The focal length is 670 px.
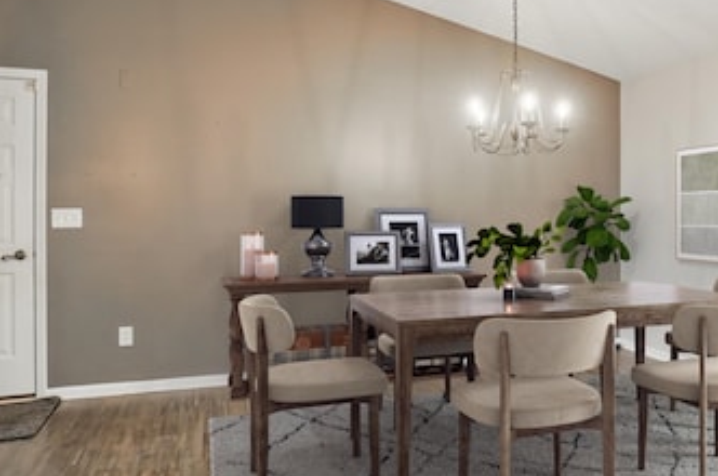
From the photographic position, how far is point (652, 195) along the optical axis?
203 inches

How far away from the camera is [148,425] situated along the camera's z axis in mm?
4059

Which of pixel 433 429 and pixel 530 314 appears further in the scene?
pixel 433 429

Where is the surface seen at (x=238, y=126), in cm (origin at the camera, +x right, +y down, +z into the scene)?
(-80, -78, 487)

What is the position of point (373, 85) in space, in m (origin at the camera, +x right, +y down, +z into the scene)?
(0.12, -1.15, 5.07)

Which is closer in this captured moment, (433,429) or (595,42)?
(433,429)

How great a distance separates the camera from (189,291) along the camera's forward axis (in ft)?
15.9

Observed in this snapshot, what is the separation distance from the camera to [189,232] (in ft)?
15.8

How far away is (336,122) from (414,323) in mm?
2731

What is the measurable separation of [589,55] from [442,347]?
2.90 meters

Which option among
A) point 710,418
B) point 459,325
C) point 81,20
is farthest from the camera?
point 81,20

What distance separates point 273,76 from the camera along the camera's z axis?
4.90 metres

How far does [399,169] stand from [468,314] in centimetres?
260

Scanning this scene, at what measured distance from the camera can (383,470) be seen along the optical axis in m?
3.15

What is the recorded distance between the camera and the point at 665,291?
3.34 m

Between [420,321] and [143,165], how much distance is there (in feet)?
9.28

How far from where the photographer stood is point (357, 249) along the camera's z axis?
4.87 metres

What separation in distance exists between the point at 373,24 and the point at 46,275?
277 cm

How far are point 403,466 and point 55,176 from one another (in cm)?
316

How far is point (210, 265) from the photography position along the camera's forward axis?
15.9 ft

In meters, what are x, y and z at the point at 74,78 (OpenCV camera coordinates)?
(-1.77, -1.02, 4.66)

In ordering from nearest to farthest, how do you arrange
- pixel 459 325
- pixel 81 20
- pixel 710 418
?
pixel 459 325 → pixel 710 418 → pixel 81 20

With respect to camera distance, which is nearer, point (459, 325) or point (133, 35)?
point (459, 325)
